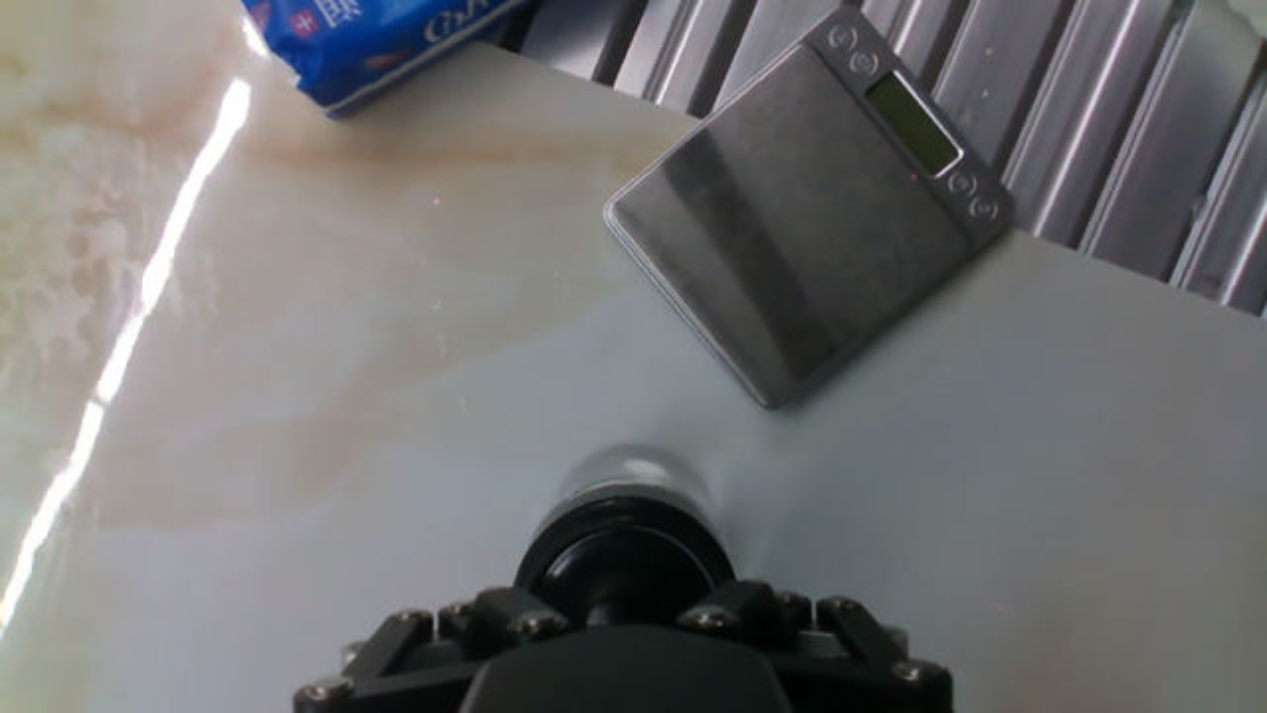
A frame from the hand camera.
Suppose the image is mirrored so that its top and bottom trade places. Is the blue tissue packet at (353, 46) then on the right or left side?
Left
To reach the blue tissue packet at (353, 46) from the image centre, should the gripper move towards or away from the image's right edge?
Away from
